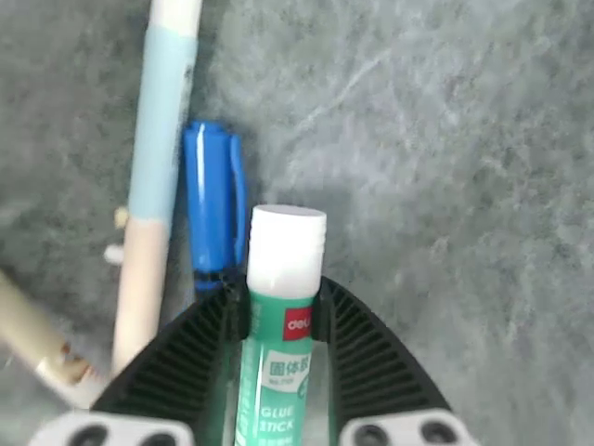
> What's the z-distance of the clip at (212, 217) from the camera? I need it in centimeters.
Its depth is about 11.7 centimeters.
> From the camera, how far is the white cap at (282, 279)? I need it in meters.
0.114 meters from the camera.
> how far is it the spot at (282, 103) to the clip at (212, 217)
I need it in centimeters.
Around 3.7 centimeters.
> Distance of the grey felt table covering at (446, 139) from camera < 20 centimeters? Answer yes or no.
Yes.
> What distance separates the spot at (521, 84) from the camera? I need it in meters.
About 0.118 meters.
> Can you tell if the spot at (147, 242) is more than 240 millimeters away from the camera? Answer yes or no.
No.
